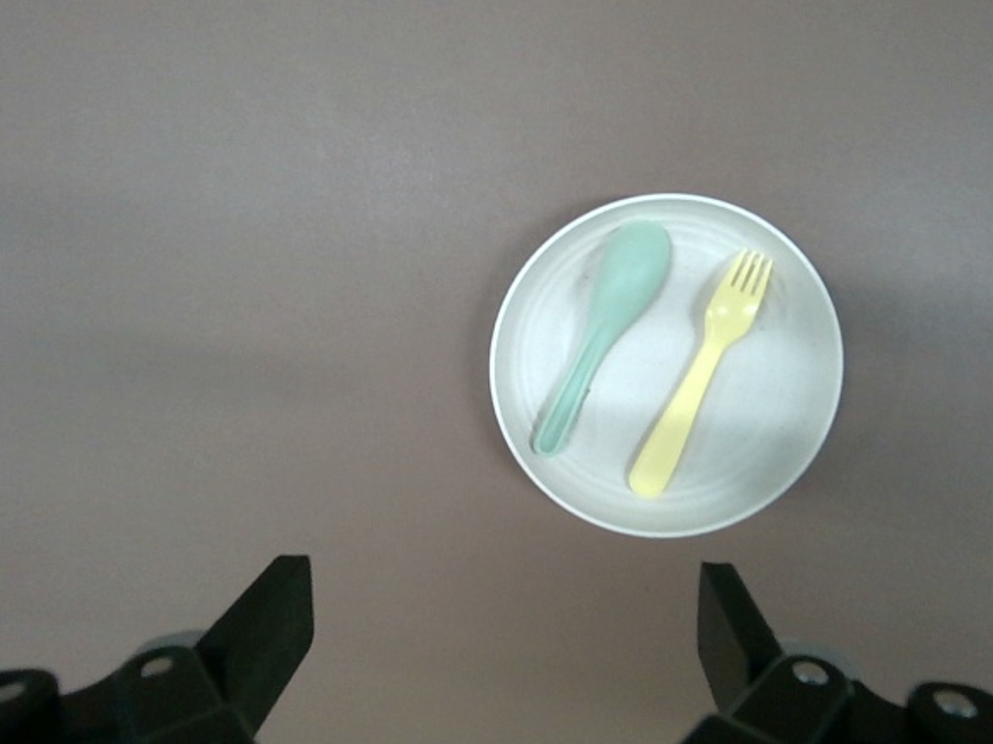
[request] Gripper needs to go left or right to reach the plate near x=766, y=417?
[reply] right
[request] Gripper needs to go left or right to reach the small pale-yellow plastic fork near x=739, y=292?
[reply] right
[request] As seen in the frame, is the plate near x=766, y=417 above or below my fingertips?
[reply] above
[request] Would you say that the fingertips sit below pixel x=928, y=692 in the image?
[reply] no
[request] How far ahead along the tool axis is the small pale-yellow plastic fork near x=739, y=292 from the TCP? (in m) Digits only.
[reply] 0.216
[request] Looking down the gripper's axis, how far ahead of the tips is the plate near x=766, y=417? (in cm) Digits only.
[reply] 23.3
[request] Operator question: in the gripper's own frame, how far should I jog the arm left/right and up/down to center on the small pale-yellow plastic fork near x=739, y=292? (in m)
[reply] right by 0.119 / up by 0.076
